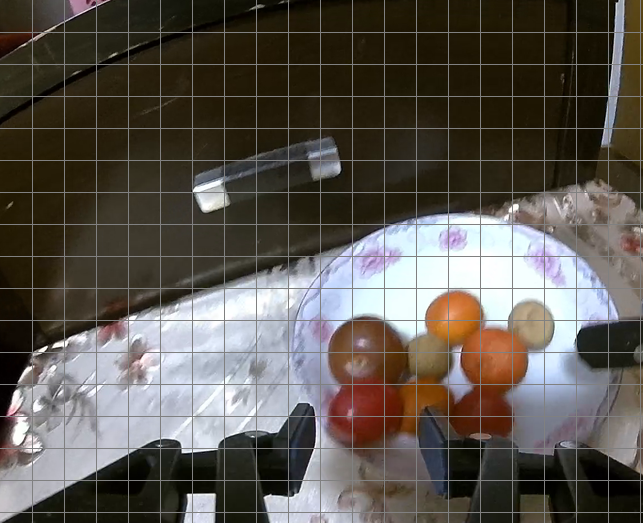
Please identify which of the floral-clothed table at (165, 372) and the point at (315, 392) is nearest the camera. the point at (315, 392)
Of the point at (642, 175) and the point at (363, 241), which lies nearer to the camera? the point at (363, 241)
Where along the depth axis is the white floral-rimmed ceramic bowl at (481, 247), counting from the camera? 266 millimeters
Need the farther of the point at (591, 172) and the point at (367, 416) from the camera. the point at (591, 172)
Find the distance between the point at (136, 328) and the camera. 293 millimeters
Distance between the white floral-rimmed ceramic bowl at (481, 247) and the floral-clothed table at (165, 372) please 228 millimeters
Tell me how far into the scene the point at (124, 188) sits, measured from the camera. 252 millimeters
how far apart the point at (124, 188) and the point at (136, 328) 106 millimeters
